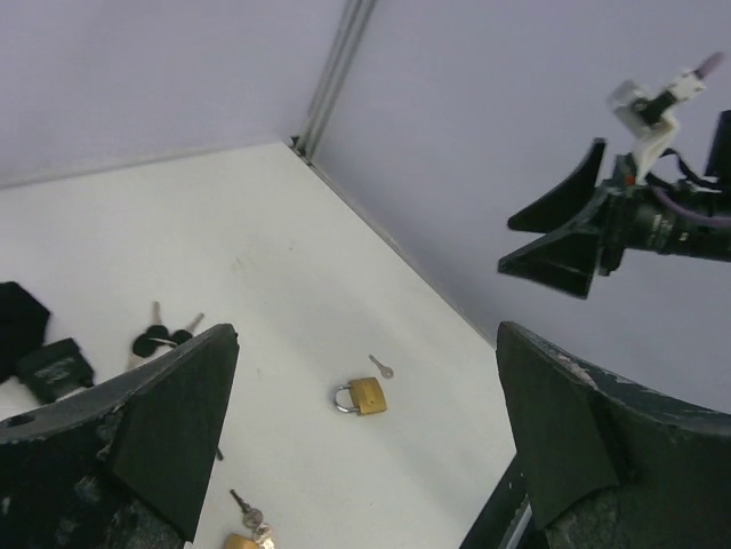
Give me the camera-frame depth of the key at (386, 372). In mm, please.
635 millimetres

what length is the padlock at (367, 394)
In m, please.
0.066 metres

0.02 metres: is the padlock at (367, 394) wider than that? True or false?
true

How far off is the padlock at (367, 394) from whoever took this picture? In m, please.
0.579 metres

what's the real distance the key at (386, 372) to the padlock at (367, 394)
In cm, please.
6.4 centimetres

